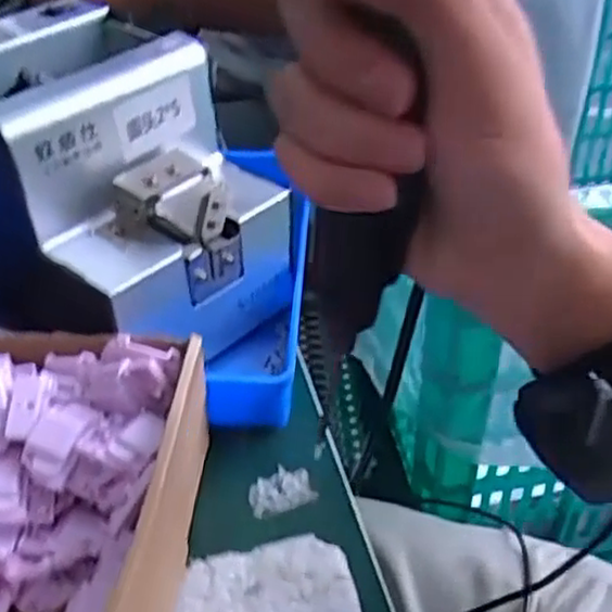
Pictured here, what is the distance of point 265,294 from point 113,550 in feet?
0.600

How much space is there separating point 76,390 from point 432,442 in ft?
1.018

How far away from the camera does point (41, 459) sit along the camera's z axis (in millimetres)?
328

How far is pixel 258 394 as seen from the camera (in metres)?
0.389

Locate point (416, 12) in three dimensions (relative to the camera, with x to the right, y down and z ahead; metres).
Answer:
(0.027, -0.071, 0.196)

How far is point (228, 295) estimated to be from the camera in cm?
43.6

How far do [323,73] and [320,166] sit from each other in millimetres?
25

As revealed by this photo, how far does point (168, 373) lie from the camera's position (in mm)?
354

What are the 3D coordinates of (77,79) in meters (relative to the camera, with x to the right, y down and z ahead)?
(-0.111, -0.109, 0.389)

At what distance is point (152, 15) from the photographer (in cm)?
78.3

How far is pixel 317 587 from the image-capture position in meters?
0.328

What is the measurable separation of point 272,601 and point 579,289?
180 millimetres

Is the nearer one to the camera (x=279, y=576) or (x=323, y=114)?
(x=323, y=114)

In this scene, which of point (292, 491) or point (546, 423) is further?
point (292, 491)

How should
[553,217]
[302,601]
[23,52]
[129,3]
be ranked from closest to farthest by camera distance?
[553,217] < [302,601] < [23,52] < [129,3]

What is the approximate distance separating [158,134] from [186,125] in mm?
19

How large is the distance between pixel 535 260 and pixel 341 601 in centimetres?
17.0

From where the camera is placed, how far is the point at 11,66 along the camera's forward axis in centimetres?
43.1

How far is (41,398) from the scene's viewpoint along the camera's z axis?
1.134 ft

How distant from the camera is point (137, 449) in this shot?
324mm

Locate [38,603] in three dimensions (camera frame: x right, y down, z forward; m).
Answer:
(-0.111, 0.124, 0.318)

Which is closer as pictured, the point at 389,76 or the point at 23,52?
the point at 389,76

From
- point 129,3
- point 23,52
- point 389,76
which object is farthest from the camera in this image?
point 129,3
